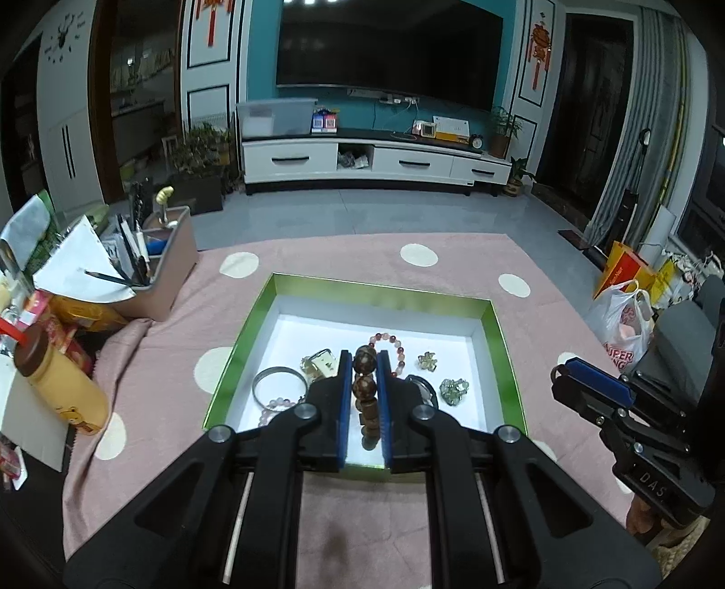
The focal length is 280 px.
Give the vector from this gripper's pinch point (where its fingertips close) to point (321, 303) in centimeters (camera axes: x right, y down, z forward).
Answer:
(-5.2, -1.4, 21.8)

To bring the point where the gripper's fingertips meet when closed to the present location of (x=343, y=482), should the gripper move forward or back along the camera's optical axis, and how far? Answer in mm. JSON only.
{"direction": "forward", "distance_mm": 86}

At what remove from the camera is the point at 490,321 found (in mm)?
313

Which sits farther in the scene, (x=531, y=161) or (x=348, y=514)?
(x=531, y=161)

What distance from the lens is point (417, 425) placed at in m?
0.07

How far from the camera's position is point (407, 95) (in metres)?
1.65

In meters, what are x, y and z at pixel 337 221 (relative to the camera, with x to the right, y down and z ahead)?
(-0.137, -0.359, 1.501)

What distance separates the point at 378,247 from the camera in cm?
51.5

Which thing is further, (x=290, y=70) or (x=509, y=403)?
(x=290, y=70)

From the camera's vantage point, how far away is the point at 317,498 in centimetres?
20.1

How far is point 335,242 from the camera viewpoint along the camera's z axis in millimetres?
509

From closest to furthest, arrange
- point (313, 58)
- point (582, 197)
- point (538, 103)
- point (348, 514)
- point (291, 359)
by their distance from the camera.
1. point (348, 514)
2. point (291, 359)
3. point (313, 58)
4. point (538, 103)
5. point (582, 197)

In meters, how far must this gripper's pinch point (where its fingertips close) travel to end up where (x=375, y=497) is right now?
0.18

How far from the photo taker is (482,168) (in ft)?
6.20

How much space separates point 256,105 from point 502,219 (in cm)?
182.6

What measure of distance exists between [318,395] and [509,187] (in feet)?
8.74

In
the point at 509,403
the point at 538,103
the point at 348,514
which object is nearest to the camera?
the point at 348,514

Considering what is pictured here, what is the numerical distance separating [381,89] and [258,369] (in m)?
1.99

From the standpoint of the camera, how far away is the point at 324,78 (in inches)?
57.79

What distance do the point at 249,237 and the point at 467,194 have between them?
1.68 metres

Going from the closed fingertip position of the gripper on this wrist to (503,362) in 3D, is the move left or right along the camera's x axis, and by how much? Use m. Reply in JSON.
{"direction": "right", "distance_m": 0.152}

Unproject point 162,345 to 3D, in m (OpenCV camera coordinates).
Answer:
(-0.271, 0.079, 0.301)

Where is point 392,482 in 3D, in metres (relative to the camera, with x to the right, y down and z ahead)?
(0.029, 0.188, 0.219)

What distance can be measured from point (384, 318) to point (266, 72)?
192.6cm

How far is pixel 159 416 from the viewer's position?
0.23m

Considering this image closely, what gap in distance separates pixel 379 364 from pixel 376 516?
0.20 metres

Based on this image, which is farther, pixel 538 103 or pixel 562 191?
pixel 562 191
